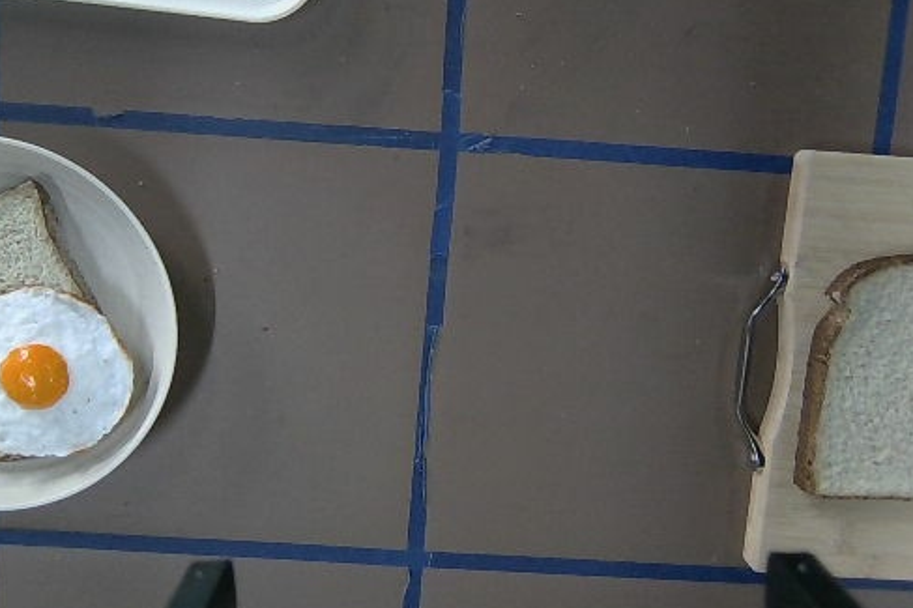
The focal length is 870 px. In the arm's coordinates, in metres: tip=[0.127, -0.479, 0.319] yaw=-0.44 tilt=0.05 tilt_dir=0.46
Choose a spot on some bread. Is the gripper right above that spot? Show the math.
Bread: at (906, 375)
Going straight down, the gripper lands at: (437, 323)
Offset right in the image: about 0.253 m
Offset up in the image: about -0.030 m
Image right, in the arm's axes = (cos(yaw), sin(yaw)) = (cos(-0.44), sin(-0.44)) = (0.905, -0.426)
Image up, in the arm's axes = (-sin(yaw), cos(yaw)) = (0.426, 0.905)
Move = offset right * image right + offset up * image up = 0.253 * (0.905, -0.426) + (-0.030) * (0.426, 0.905) = (0.216, -0.135) m
New position = tip + move = (0.127, -0.479) + (0.216, -0.135) = (0.343, -0.614) m
Length of the move = sqrt(0.216^2 + (-0.135)^2) = 0.255 m
Lined up (within 0.02 m)? 0.255 >= 0.02, so no
